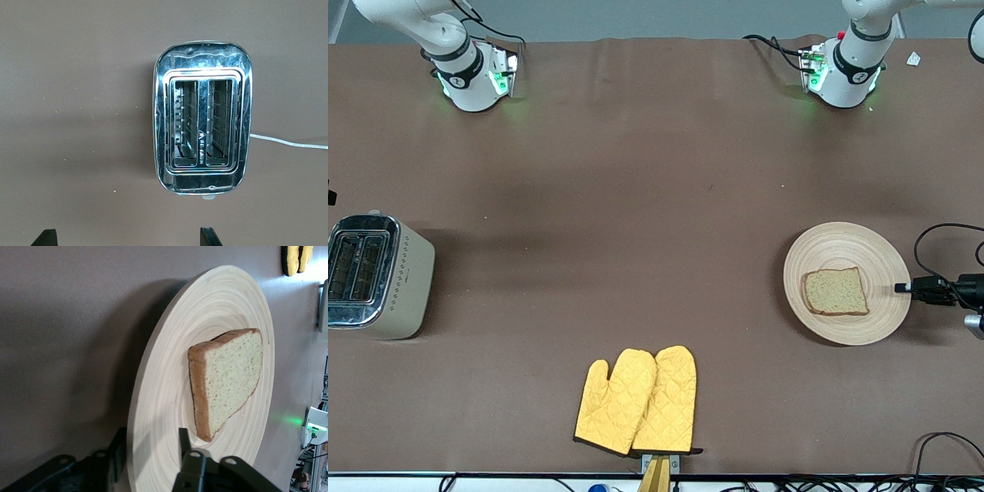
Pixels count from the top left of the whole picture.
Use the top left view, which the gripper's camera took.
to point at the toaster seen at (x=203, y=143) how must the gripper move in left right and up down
109 millimetres to the right, 33 millimetres up
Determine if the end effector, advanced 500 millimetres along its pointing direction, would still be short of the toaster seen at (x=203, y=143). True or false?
false
